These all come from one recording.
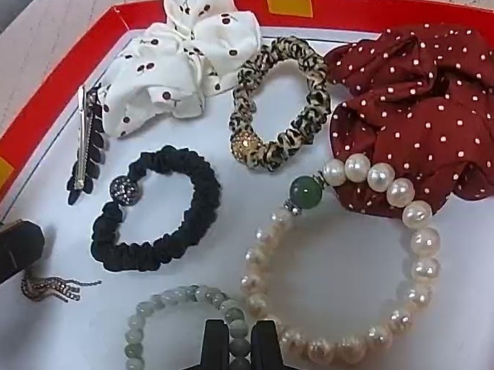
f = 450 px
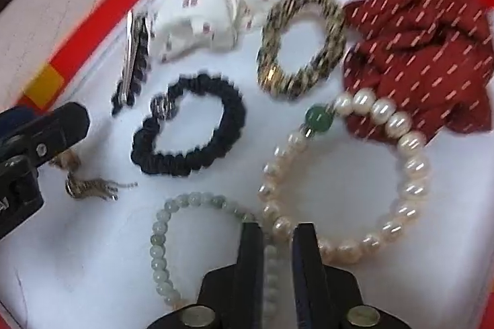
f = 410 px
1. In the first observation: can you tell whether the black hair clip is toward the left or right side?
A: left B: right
A
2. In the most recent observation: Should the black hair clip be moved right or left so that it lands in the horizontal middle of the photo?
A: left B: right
B
